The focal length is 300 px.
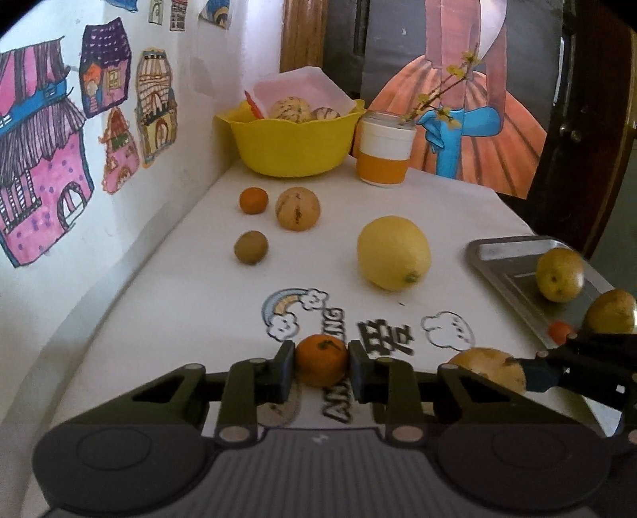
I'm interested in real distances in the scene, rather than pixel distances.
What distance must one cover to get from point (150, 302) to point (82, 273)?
6.3cm

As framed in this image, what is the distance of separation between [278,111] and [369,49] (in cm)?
45.9

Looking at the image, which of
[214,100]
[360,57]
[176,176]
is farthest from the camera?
[360,57]

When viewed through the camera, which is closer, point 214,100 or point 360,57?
point 214,100

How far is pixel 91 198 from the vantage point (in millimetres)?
134

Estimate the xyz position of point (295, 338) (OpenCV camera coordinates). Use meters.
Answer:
(-0.016, 0.038, 0.182)

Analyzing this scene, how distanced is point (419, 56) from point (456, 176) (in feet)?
1.164

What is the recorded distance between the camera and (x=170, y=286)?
0.208 m

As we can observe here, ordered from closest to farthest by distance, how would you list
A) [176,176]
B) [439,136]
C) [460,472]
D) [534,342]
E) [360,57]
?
[460,472]
[534,342]
[176,176]
[360,57]
[439,136]

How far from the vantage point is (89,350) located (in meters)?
0.148

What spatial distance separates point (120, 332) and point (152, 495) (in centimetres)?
17.0

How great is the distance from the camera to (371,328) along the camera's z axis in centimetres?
19.4

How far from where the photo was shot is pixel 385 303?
0.215 meters

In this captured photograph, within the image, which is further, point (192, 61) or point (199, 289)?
point (192, 61)

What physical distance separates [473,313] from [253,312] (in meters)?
0.169

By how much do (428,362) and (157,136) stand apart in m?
0.274

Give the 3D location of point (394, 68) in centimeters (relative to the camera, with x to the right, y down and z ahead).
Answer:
(18.2, -51.2, 57.7)

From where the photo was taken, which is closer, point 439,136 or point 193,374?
point 193,374

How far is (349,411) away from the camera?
0.145 m

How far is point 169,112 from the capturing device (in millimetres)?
217

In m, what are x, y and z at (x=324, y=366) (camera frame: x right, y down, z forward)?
(0.002, 0.043, 0.140)

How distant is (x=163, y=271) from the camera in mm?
221

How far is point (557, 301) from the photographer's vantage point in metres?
0.212
